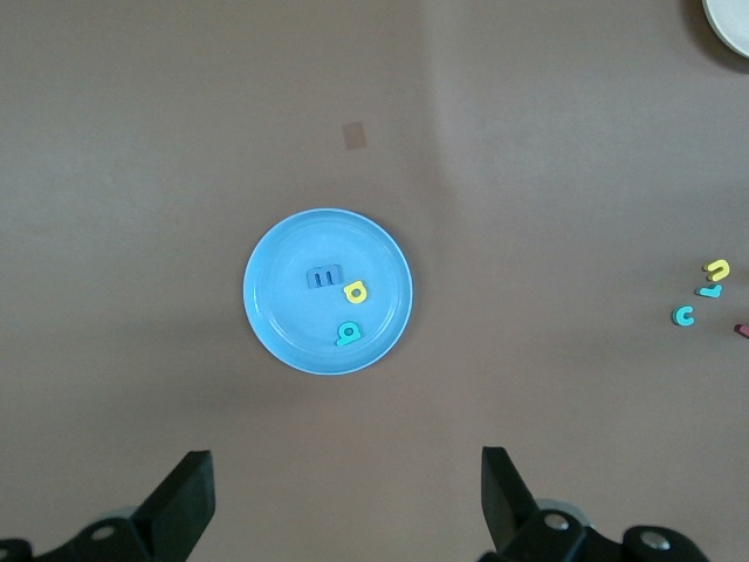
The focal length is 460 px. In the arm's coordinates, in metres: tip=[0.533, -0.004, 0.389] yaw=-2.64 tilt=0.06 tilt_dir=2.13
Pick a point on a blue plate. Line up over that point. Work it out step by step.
Blue plate: at (281, 316)
Spot straight below the gripper: (368, 289)
Gap right in the picture ≈ -0.107 m
Gap up in the picture ≈ -0.031 m
Picture right, in the arm's axes = (cos(yaw), sin(yaw)) = (cos(-2.64), sin(-2.64)) = (-0.877, -0.481)
Picture up, in the arm's axes = (-sin(yaw), cos(yaw)) = (0.481, -0.877)
Move = gap right · picture right + gap up · picture up = -0.107 · (-0.877, -0.481) + (-0.031) · (0.481, -0.877) = (0.079, 0.079) m
Target = tip + move = (0.533, -0.004) + (0.079, 0.079) = (0.612, 0.075) m
Distance to move = √(0.079² + 0.079²) = 0.112 m
Lined up before the move (within 0.02 m)? 0.112 ≥ 0.02, so no
